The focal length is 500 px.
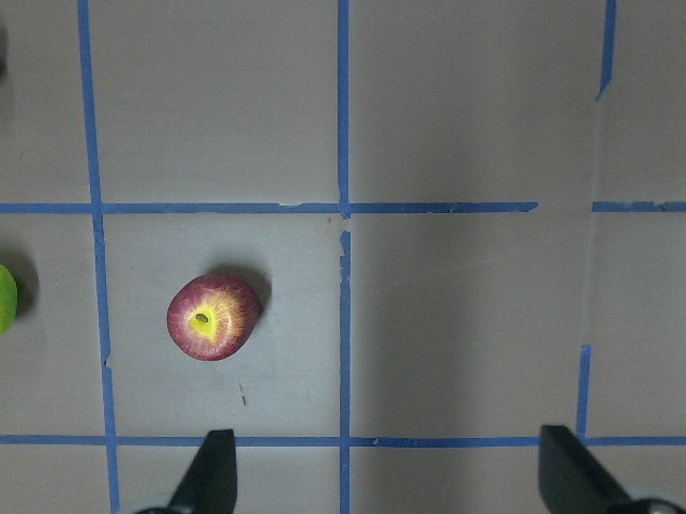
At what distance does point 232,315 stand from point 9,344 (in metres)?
0.252

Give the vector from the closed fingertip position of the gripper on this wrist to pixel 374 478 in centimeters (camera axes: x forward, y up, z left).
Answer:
(35.4, -17.0, -1.7)

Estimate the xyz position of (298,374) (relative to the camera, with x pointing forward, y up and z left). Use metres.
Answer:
(0.501, -0.116, 0.048)

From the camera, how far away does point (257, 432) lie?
510 millimetres

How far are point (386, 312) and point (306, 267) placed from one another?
0.298ft

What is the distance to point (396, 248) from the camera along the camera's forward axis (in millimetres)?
482

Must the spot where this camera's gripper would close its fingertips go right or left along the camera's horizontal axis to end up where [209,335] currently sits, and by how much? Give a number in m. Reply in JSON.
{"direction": "left", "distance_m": 0.131}

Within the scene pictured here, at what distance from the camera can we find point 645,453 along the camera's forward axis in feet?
1.667

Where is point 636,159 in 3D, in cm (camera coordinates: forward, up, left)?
(46.8, 9.5, -27.4)

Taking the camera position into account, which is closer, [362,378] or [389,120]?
[389,120]

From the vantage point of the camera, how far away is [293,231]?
0.482 m

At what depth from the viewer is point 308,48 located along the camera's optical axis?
45.8 cm

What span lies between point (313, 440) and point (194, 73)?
14.88 inches

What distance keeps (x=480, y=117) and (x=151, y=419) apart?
44.2 centimetres

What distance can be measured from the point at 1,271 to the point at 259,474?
0.319 meters

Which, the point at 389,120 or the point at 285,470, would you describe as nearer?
the point at 389,120

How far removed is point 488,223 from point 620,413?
239 millimetres

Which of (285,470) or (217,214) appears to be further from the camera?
(285,470)

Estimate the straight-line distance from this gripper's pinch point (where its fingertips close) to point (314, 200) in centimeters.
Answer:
33.9

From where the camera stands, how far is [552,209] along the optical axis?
18.71 inches

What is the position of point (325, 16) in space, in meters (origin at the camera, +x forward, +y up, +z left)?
(0.454, 0.222, 0.019)

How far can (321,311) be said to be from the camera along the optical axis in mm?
492

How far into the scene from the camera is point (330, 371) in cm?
50.0

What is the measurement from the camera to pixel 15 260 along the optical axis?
48.7 centimetres

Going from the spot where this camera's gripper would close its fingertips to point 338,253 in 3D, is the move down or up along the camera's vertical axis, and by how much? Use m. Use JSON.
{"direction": "up", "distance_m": 0.063}
